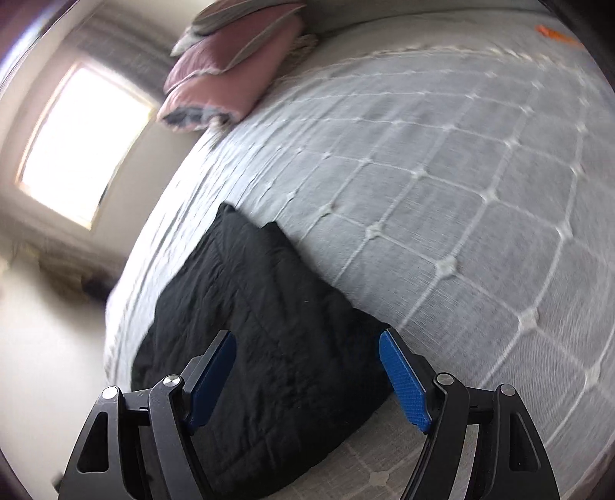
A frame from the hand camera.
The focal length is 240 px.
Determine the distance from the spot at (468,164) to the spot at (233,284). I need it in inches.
about 9.6 inches
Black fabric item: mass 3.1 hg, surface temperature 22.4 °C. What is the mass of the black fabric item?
3.1 hg
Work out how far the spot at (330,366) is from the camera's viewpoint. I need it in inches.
about 5.1 inches
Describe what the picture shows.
A gripper with blue finger pads is held over a piece of black fabric lying on a patterned grey bedspread, with stacked pillows and a bright window in the background.
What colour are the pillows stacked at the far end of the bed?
The pillows are mostly pink.
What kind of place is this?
A bedroom, on top of a bed
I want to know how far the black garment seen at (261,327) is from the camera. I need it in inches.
about 6.8 inches
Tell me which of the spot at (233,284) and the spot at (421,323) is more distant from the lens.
the spot at (233,284)
